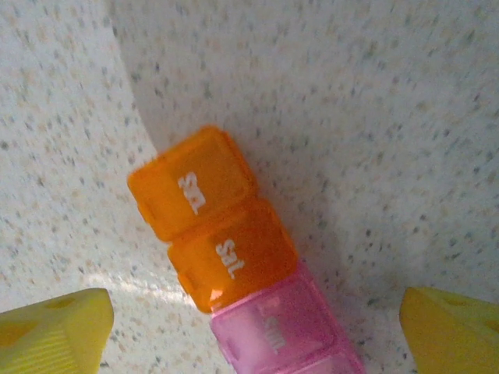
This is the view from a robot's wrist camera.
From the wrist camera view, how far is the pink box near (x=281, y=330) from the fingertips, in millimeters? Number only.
22
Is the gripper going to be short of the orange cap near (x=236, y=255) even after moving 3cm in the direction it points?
No
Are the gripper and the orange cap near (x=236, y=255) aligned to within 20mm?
Yes
